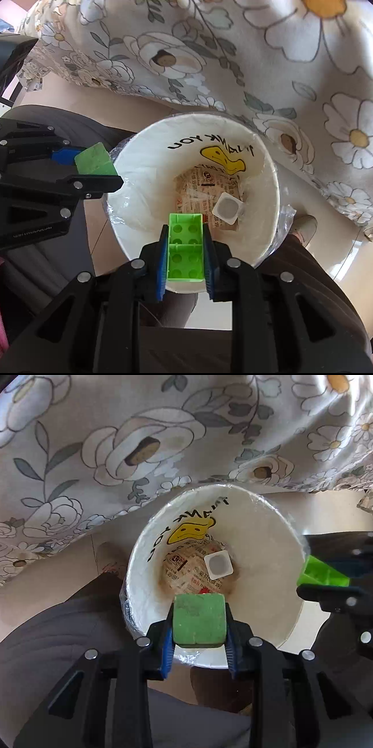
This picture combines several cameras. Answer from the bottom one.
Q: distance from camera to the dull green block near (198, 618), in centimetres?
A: 9.3 centimetres
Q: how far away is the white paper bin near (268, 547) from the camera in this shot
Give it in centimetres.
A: 28.0 centimetres
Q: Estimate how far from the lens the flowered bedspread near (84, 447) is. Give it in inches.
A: 2.8 inches
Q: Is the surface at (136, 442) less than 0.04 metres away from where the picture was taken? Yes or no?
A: no
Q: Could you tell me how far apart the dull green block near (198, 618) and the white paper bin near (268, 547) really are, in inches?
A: 9.3 inches
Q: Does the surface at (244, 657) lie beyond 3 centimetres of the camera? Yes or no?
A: yes
